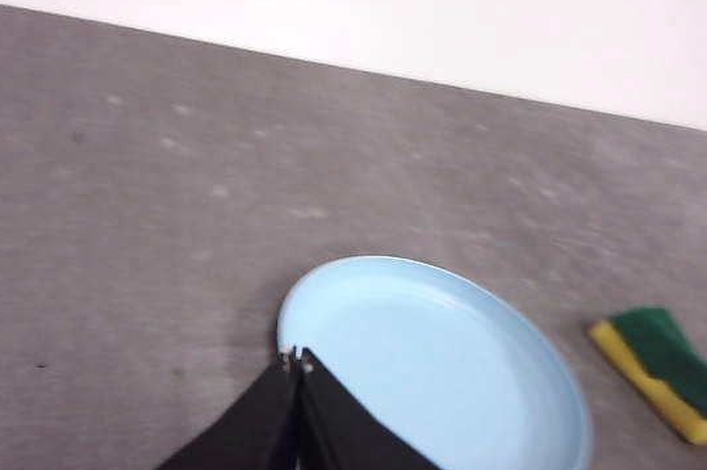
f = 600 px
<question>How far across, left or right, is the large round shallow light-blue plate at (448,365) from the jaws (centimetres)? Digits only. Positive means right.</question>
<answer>+10.4</answer>
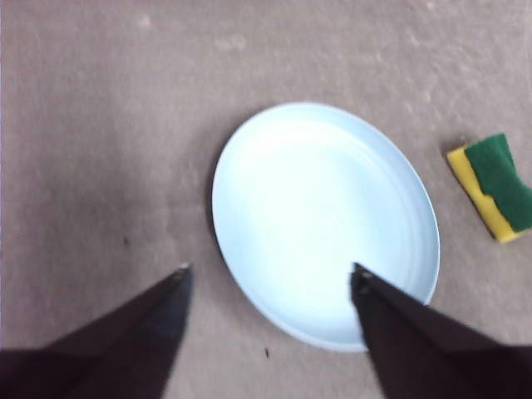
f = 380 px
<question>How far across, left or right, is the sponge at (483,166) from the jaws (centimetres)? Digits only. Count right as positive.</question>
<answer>+21.7</answer>
